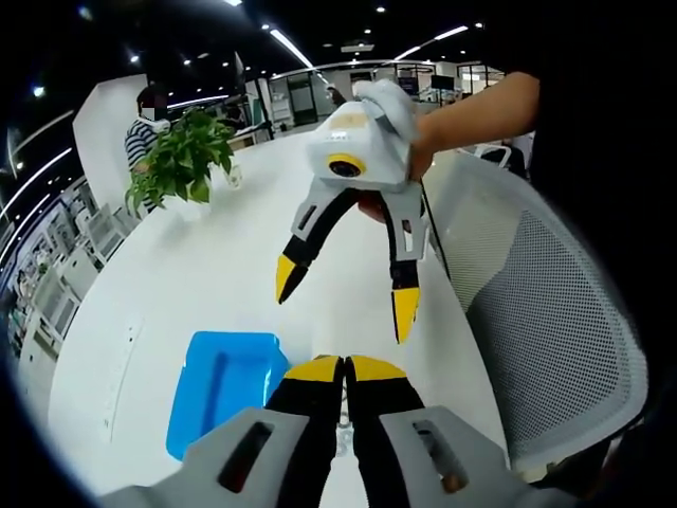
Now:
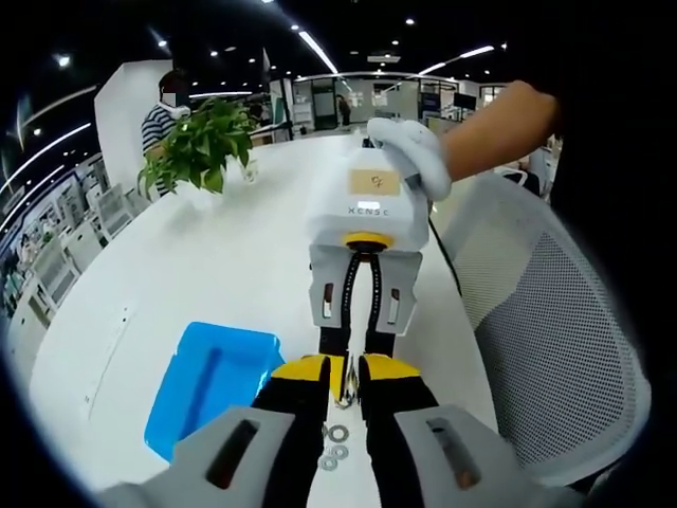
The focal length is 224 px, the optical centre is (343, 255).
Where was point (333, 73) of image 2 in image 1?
[308, 67]
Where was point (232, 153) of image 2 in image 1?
[214, 162]
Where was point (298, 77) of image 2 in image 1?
[273, 75]
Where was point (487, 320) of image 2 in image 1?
[478, 299]
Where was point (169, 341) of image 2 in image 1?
[177, 354]
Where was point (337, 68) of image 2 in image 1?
[312, 62]
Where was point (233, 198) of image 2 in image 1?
[220, 206]
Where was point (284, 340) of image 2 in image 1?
[283, 338]
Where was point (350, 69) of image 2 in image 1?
[325, 61]
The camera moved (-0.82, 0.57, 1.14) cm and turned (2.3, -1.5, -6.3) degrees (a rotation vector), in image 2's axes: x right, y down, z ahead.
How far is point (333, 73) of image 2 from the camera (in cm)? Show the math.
In image 1: (308, 67)
Lens distortion: too large to triangulate
Estimated depth ≈ 456.1 cm
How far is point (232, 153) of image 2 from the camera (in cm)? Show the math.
In image 1: (214, 162)
Lens distortion: too large to triangulate
Estimated depth ≈ 53.5 cm
